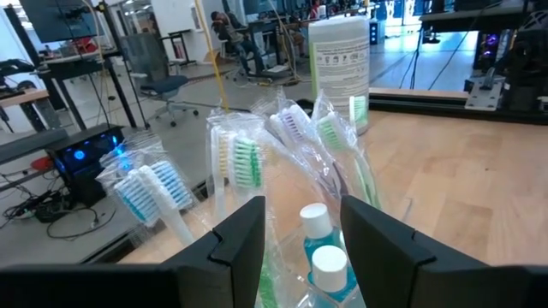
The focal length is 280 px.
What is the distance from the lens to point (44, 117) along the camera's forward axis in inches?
83.44

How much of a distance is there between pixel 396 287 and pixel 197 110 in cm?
394.5

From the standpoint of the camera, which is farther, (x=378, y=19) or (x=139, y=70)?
(x=378, y=19)

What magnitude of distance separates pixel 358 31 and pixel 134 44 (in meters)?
3.58

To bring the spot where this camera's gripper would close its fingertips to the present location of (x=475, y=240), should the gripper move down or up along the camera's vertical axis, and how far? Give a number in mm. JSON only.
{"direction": "down", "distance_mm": 69}

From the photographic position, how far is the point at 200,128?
3.19m

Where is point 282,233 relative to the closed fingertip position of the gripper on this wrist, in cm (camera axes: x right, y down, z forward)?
(-0.2, 7.4, 23.0)

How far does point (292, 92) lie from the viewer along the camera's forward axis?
3.76 m

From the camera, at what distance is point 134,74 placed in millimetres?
3396

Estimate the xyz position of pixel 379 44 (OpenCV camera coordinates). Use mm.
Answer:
(1965, -2126, 5237)

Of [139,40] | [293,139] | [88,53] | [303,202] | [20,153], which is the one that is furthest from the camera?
[139,40]

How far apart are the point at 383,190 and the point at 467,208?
0.324 ft

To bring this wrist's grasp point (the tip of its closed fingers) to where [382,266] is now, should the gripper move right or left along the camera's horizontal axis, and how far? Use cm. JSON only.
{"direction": "right", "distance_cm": 1.8}

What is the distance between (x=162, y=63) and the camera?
354.3cm

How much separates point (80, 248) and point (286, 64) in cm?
403.6

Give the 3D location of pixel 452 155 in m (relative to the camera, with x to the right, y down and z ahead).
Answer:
(0.280, -0.002, 0.437)

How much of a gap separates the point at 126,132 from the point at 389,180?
128.39 inches

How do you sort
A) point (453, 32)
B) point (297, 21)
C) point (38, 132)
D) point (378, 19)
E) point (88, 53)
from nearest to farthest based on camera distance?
point (453, 32)
point (38, 132)
point (88, 53)
point (297, 21)
point (378, 19)

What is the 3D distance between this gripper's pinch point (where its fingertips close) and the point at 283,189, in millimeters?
313

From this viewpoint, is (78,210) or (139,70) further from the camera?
(139,70)

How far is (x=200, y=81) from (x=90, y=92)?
7.838 ft

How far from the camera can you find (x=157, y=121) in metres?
3.65

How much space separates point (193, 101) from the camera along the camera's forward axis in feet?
13.96

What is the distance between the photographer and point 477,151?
43.6 centimetres

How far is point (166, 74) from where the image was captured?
360.5 cm

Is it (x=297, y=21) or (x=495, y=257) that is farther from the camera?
(x=297, y=21)

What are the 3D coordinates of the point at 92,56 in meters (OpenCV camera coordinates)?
(-1.762, -0.961, 2.640)
